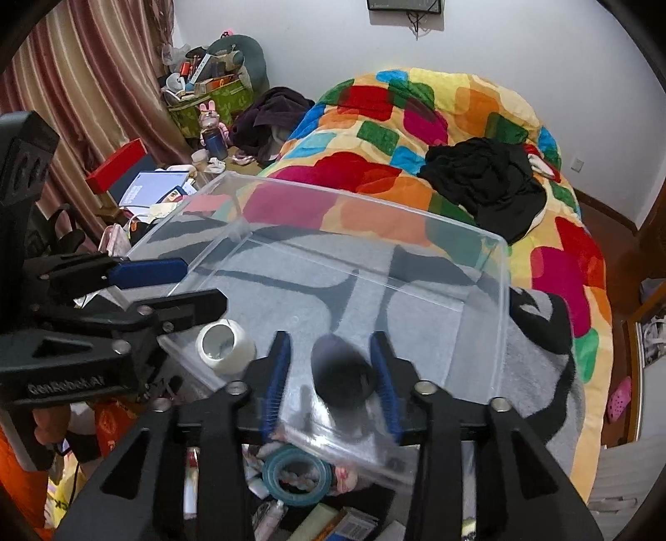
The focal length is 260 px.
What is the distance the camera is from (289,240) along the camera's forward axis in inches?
10.14

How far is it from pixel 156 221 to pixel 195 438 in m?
0.36

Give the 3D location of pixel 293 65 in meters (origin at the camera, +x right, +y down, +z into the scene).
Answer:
(-0.221, -1.387, 1.262)

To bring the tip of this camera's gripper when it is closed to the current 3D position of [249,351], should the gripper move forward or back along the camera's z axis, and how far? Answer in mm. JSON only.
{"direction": "forward", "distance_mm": 38}

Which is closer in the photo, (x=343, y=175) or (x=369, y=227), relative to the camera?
(x=369, y=227)

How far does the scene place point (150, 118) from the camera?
117.8cm

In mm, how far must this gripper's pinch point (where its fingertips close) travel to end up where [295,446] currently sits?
65

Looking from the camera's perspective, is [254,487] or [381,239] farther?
[381,239]

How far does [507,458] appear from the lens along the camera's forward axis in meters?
0.04

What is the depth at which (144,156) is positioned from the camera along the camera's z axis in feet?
2.67

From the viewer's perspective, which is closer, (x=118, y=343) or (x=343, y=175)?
(x=118, y=343)

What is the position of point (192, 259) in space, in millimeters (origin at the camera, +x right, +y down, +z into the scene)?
(-130, -17, 226)

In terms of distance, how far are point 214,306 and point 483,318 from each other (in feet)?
0.51

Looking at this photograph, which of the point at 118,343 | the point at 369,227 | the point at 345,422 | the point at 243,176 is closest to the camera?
the point at 118,343

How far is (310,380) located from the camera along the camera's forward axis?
0.17 meters

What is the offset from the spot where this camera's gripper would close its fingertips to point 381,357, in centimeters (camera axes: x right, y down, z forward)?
(2.1, -0.4, -3.1)

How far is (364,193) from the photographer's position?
0.42 metres

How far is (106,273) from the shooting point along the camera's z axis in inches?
4.65

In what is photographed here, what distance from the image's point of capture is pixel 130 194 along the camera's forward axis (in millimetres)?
685

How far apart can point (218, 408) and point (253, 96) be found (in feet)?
6.13

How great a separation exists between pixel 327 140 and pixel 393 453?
608 millimetres

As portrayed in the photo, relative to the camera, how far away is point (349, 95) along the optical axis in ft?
2.00

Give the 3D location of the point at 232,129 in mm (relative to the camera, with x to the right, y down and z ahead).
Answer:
(-361, -560, 820)

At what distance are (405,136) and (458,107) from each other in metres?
0.20

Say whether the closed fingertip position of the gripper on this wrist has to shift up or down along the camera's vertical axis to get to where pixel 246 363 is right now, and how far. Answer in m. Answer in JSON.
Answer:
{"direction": "down", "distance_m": 0.024}

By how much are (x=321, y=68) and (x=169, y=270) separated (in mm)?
1712

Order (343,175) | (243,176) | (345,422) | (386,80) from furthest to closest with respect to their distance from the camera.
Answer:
(386,80)
(343,175)
(243,176)
(345,422)
